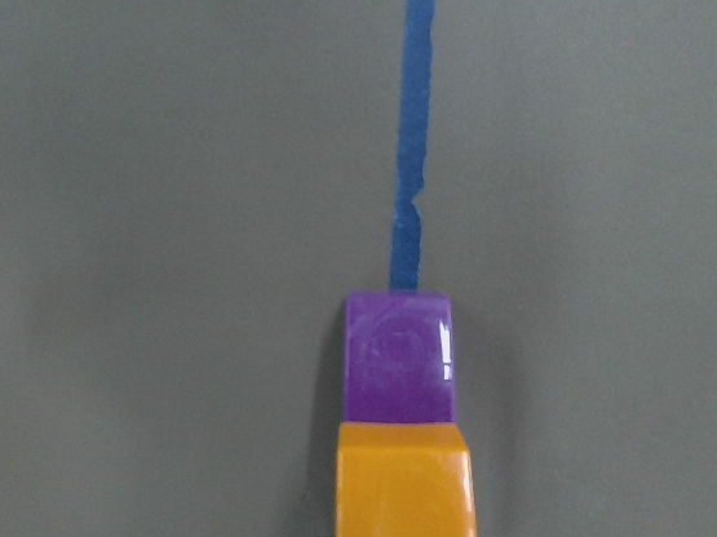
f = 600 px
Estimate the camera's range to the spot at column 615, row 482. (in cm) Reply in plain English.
Close to 19.7 centimetres.
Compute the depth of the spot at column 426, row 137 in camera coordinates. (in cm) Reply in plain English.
It's roughly 19.8 centimetres from the lens.
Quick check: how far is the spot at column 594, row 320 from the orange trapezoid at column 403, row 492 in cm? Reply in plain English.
They're about 9.4 centimetres apart.
